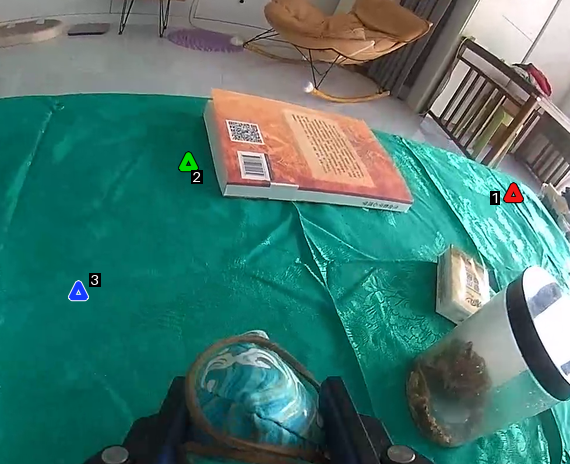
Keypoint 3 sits 20.2 cm from the camera.
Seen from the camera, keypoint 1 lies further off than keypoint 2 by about 29.7 cm.
